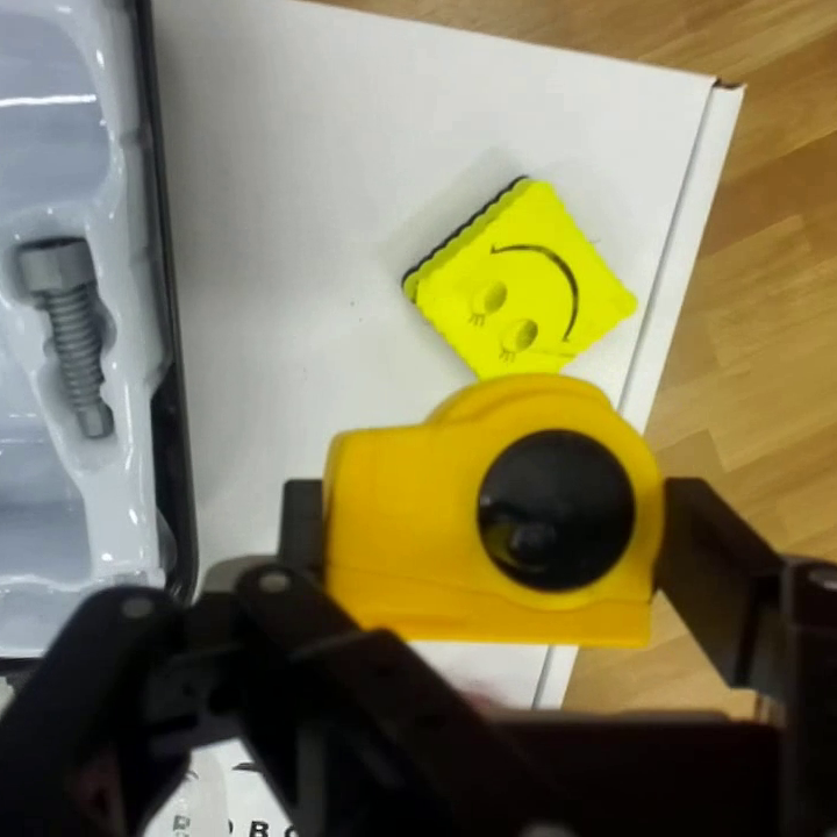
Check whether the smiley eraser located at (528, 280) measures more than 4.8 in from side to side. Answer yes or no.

No

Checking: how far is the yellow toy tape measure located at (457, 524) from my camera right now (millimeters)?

~158 mm

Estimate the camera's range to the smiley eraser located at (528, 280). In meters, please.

~0.25 m

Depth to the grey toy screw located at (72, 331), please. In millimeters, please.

~220 mm

